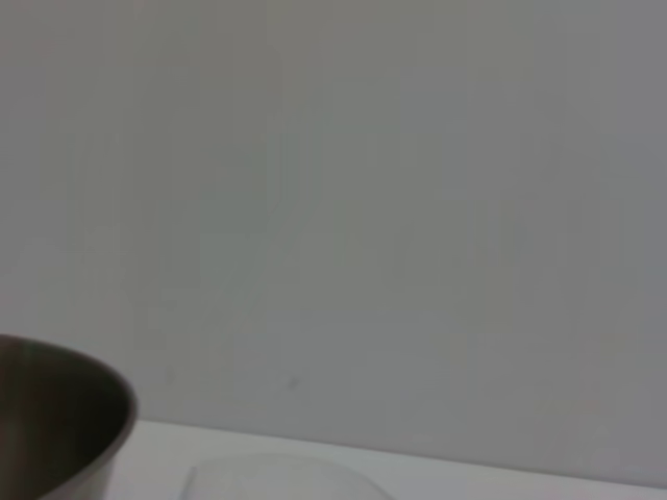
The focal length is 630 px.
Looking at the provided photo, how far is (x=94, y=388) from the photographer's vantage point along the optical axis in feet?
0.87

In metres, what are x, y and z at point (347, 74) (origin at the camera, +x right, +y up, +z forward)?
(0.004, 0.105, 0.374)

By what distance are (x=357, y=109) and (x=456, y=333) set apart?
0.15 m

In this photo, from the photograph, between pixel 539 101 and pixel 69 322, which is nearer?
pixel 539 101

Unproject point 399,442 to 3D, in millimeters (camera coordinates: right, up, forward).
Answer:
(39, -127, 422)

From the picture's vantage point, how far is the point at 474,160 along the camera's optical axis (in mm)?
379

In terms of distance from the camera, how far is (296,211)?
0.40 metres

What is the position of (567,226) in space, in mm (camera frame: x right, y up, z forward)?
(136, 15, 381)

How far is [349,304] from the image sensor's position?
407 millimetres

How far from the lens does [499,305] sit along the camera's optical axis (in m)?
0.40

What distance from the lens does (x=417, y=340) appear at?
407 millimetres

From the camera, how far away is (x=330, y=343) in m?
0.41

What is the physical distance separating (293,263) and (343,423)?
0.11 meters

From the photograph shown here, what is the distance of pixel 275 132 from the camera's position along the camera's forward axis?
387 mm

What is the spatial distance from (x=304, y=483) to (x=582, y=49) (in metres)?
0.30

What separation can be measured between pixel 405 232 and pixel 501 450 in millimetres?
157

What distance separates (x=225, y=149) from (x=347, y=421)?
0.20 m

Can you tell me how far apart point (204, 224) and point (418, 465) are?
0.686ft

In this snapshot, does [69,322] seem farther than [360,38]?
Yes

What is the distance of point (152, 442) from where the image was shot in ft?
1.37
